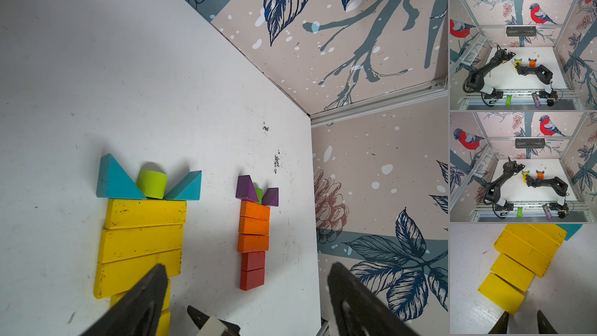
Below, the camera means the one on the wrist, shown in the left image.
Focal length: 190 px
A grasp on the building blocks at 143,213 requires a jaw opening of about 3.0 centimeters.
